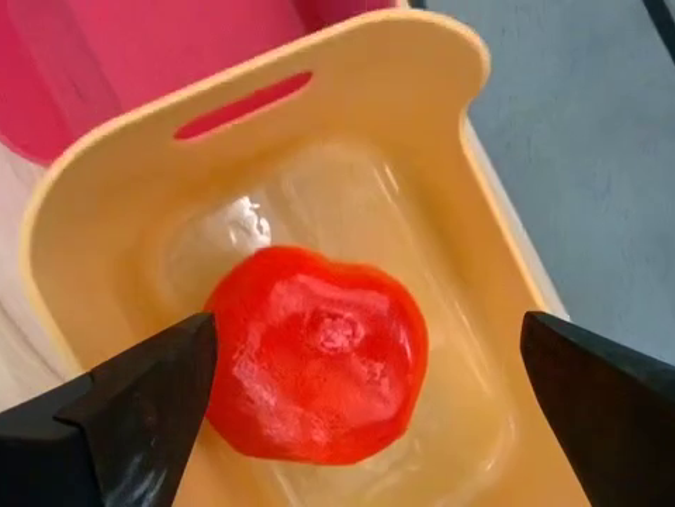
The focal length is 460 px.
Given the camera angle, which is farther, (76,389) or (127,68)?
(127,68)

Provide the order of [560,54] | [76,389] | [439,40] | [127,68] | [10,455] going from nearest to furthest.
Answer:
1. [10,455]
2. [76,389]
3. [439,40]
4. [127,68]
5. [560,54]

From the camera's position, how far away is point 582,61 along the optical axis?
126.2 centimetres

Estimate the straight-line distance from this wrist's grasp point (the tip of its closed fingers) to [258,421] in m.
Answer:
0.055

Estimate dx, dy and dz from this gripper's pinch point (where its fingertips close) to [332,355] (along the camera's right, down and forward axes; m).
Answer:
(-0.010, 0.012, 0.031)

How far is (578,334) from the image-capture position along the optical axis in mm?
91

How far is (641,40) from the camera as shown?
1.312 meters

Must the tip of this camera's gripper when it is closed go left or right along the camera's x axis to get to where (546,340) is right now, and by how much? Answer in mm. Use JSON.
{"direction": "right", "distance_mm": 35}

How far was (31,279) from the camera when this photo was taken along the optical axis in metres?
0.104

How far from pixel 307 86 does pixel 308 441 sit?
0.110m

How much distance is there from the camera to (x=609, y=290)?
1239 millimetres

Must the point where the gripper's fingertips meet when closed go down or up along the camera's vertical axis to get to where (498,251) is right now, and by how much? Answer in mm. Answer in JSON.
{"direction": "up", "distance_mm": 20}

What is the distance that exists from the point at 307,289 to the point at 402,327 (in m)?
0.033

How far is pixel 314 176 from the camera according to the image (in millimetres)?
199

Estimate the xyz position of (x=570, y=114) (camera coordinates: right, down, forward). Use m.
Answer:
(0.631, -0.376, 1.242)

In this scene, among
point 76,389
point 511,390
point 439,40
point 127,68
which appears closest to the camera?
point 76,389

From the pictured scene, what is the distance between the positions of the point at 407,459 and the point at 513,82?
4.011 ft

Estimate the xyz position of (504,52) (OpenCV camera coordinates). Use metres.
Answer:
(0.440, -0.529, 1.207)

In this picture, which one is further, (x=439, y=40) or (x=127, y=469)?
(x=439, y=40)

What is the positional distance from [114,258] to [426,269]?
130mm

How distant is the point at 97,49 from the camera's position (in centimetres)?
18.3

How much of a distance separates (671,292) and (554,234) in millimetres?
405

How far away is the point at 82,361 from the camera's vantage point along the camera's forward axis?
0.108 metres

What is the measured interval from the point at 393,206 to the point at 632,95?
1418mm

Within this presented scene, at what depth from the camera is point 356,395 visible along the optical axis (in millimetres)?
141

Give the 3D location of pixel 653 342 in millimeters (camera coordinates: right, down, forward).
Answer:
(874, 247, 1263)

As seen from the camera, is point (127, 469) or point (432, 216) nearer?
point (127, 469)
